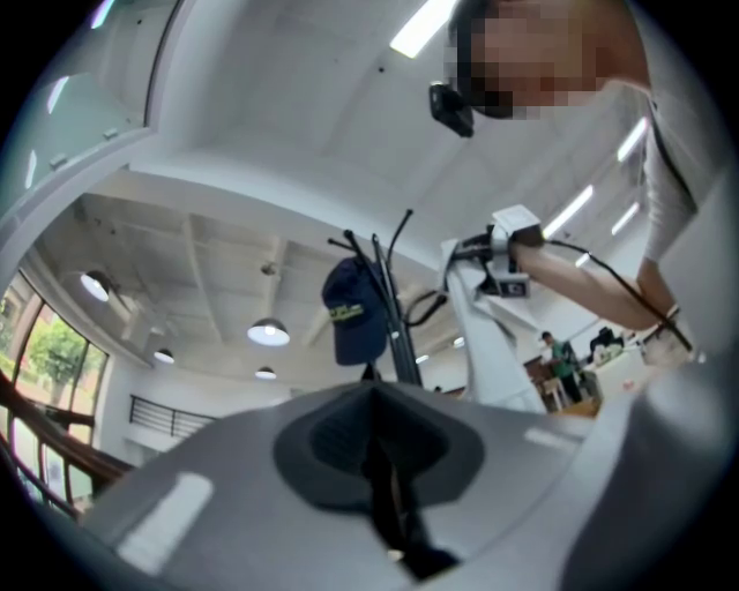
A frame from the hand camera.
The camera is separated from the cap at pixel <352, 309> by 1.1 feet.
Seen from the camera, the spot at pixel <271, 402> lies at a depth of 13.7 feet.
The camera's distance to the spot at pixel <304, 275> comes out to 10.4 feet.
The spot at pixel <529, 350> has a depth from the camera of 13.4 feet.
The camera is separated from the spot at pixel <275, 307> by 12.3 feet.
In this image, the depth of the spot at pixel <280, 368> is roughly 15.5 feet.
